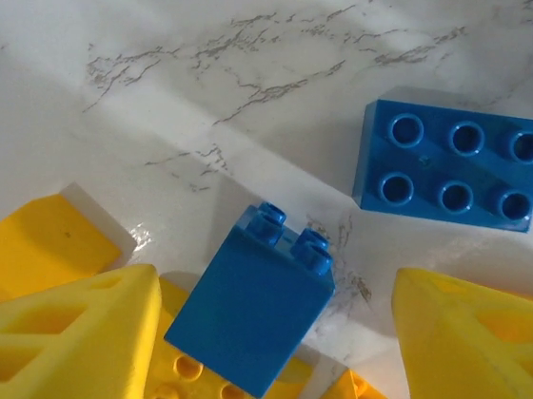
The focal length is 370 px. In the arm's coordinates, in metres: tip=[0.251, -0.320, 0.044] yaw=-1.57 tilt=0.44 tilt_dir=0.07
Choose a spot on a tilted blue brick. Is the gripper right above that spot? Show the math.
Tilted blue brick: at (256, 323)
Spot straight below the gripper: (276, 282)
Offset right in the picture ≈ -0.005 m
Offset up in the picture ≈ -0.012 m
Picture right, in the arm's axes = (cos(yaw), sin(yaw)) = (cos(-1.57), sin(-1.57)) = (0.001, -1.000)
Picture up, in the arm's axes = (-sin(yaw), cos(yaw)) = (1.000, 0.001)
Move = offset right * picture right + offset up * picture up = -0.005 * (0.001, -1.000) + (-0.012) * (1.000, 0.001) = (-0.012, 0.005) m
New position = tip + move = (0.251, -0.320) + (-0.012, 0.005) = (0.239, -0.315) m
Length of the move = sqrt((-0.012)^2 + 0.005^2) = 0.013 m
Lined up (within 0.02 m)? 0.013 < 0.02, so yes
